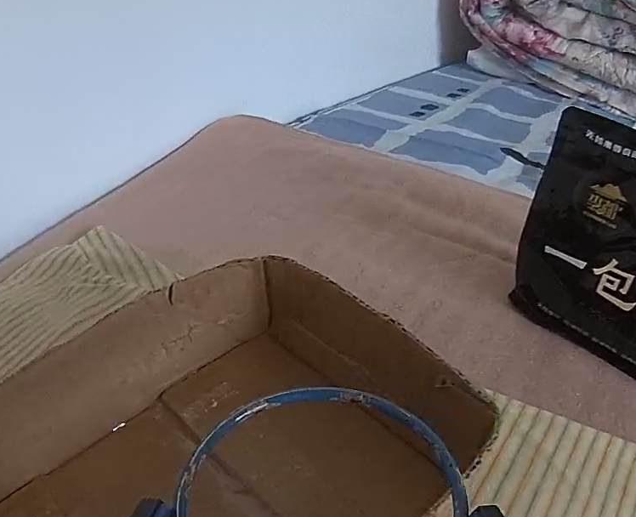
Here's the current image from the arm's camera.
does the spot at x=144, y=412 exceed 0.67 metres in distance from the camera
no
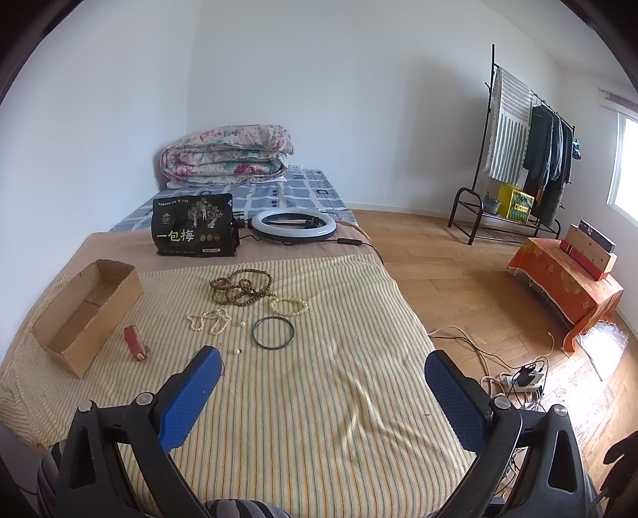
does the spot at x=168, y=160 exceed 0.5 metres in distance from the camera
yes
